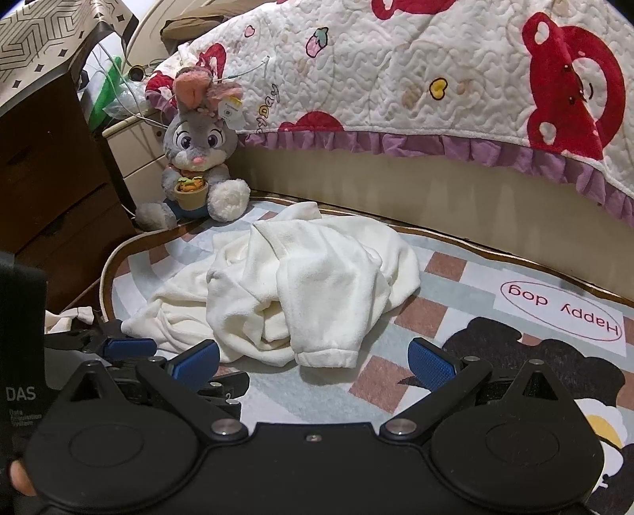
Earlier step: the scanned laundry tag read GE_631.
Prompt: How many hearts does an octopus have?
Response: An octopus has three hearts.

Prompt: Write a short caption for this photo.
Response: A robot gripper faces a crumpled white garment on a patterned mat beside a bed.

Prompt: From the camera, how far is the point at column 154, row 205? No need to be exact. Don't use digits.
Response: sixty-nine centimetres

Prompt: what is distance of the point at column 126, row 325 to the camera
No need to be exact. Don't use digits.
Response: forty-eight centimetres

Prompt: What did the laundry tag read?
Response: The laundry tag read GE_631.

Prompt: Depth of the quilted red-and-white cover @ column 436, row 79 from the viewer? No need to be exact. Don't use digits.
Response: thirty-nine centimetres

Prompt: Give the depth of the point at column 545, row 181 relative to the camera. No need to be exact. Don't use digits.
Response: thirty-seven centimetres

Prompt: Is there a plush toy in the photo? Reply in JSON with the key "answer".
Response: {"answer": "yes"}

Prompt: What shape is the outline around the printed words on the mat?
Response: An oval

